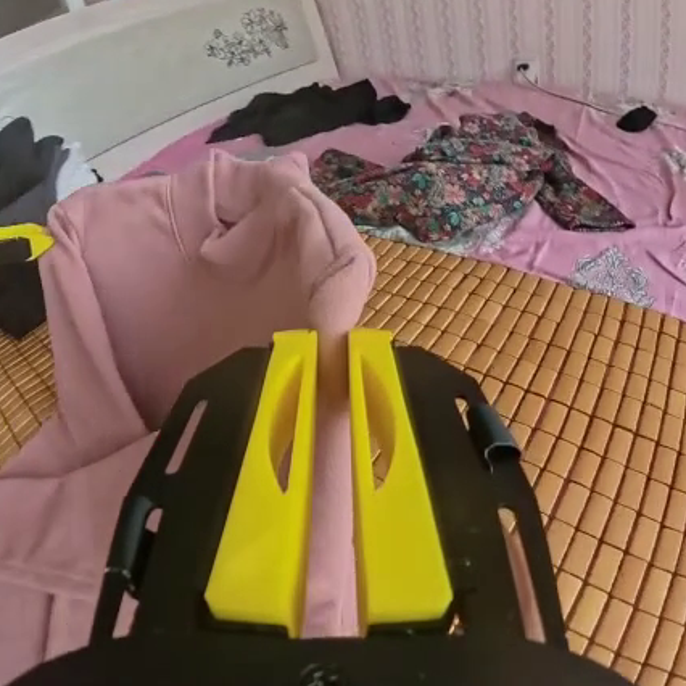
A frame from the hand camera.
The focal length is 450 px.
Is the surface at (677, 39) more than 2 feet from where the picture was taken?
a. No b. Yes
b
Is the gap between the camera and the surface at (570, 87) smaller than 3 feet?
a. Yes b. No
b
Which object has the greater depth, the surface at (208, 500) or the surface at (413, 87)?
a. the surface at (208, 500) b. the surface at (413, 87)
b
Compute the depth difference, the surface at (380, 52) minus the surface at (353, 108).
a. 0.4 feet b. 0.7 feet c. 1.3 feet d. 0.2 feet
c
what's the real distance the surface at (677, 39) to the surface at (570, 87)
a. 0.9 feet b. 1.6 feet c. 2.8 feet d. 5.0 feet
b
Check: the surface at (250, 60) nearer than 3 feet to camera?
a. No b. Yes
a
